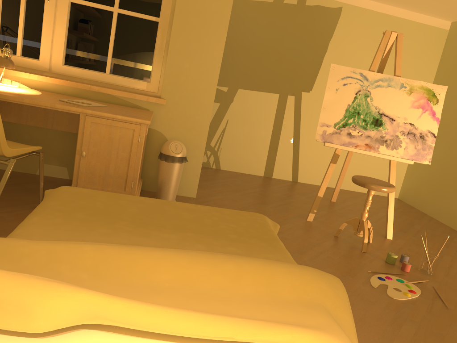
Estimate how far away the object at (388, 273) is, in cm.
282.8
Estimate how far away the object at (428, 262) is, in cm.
299.3
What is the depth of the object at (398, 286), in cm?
264.1
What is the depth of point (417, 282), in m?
2.76
